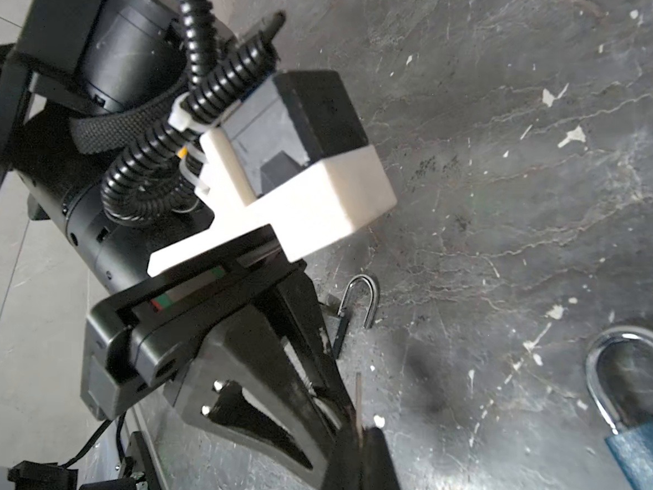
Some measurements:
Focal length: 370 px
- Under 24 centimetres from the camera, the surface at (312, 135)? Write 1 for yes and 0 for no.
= 1
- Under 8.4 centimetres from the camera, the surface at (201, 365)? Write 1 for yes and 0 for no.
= 0
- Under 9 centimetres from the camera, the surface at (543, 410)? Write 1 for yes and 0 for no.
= 0
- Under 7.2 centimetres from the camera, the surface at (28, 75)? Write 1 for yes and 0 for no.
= 0
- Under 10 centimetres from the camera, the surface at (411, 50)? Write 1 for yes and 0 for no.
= 0
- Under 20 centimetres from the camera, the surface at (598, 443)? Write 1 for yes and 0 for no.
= 1
